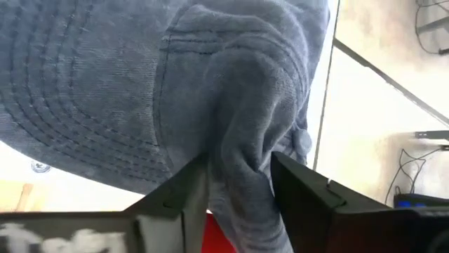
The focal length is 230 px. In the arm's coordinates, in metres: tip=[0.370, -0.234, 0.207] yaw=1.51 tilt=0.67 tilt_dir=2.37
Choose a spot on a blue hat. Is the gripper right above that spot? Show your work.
Blue hat: pixel (231, 105)
Going straight down, the gripper lands at: (245, 163)
Gap right in the image ≈ -0.015 m
Gap up in the image ≈ 0.024 m
Image right, in the arm's axes = (cos(yaw), sin(yaw)) = (cos(1.51), sin(1.51)) = (0.061, 0.998)
Image up, in the arm's axes = (-sin(yaw), cos(yaw)) = (-0.998, 0.061)
Move = gap right × image right + gap up × image up = -0.015 × (0.061, 0.998) + 0.024 × (-0.998, 0.061) = (-0.025, -0.014) m
New position = tip + move = (0.370, -0.234) + (-0.025, -0.014) = (0.345, -0.248) m
Distance to move = √((-0.025)² + (-0.014)²) = 0.029 m
Lined up (within 0.02 m)? 0.029 ≥ 0.02, so no
